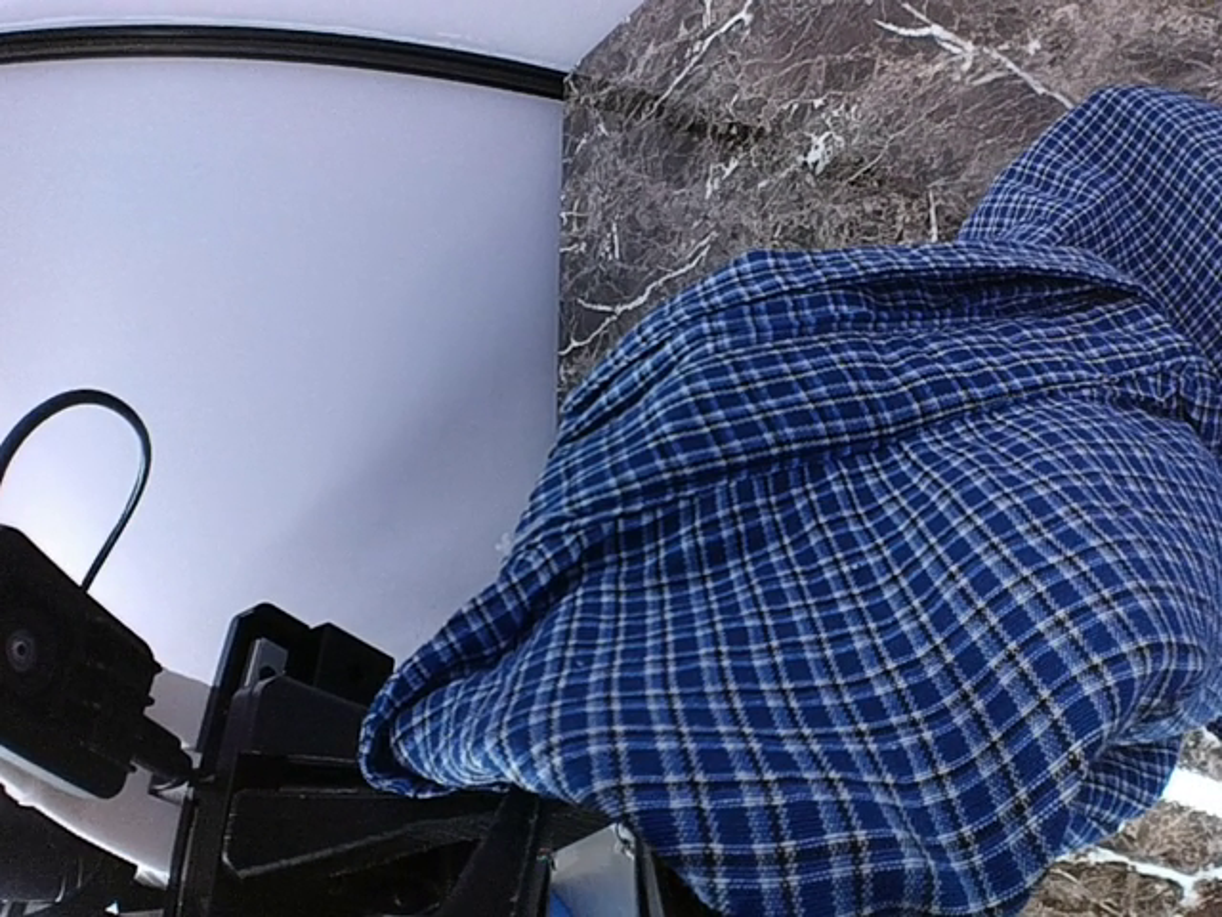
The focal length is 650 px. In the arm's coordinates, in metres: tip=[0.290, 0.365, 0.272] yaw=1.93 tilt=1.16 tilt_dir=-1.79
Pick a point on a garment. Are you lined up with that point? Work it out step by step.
Garment: pixel (850, 610)
Going straight down, the gripper lands at: (1131, 601)
Gap right in the picture ≈ 0.013 m, after correcting for the viewing angle (in raw pixels, the point is left of the landing spot)
Gap up in the picture ≈ 0.026 m
Picture right, in the arm's axes = (cos(yaw), sin(yaw)) = (cos(1.93), sin(1.93)) = (-0.352, 0.936)
Picture up, in the arm's axes = (-sin(yaw), cos(yaw)) = (-0.936, -0.352)
Move = gap right × picture right + gap up × picture up = 0.013 × (-0.352, 0.936) + 0.026 × (-0.936, -0.352) = (-0.029, 0.003) m
New position = tip + move = (0.290, 0.365) + (-0.029, 0.003) = (0.261, 0.368) m
Distance to move = √((-0.029)² + 0.003²) = 0.029 m
Lined up (within 0.02 m)? 0.029 ≥ 0.02, so no
